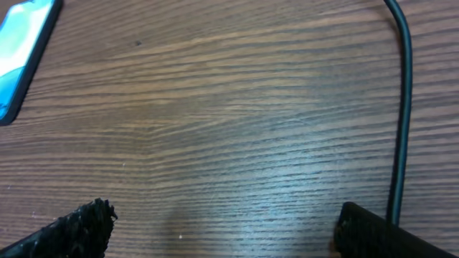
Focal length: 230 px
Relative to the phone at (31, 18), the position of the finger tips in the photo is lower.
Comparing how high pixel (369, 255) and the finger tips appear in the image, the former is lower.
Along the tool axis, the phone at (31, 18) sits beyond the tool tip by 20.6 cm.
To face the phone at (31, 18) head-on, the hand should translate 21.6 cm left and 7.6 cm up.
